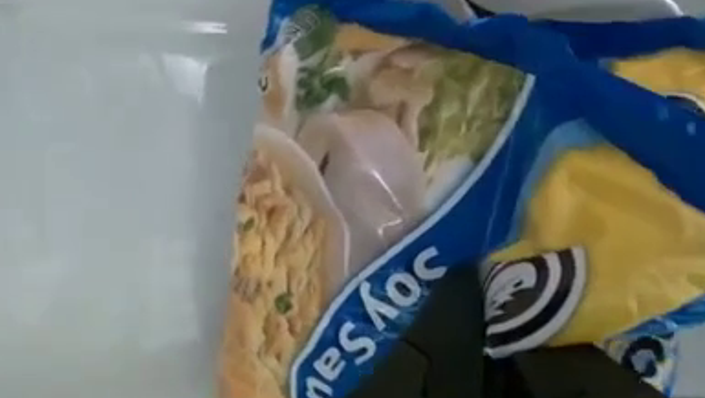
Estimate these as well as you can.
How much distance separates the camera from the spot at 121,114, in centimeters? Close to 17.7 cm.
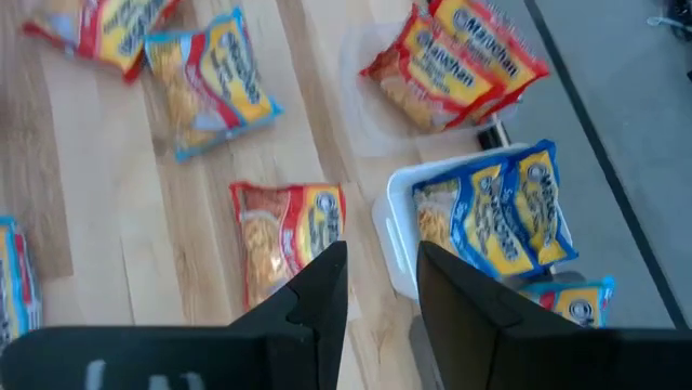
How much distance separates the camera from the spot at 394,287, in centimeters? Close to 40.1 cm.
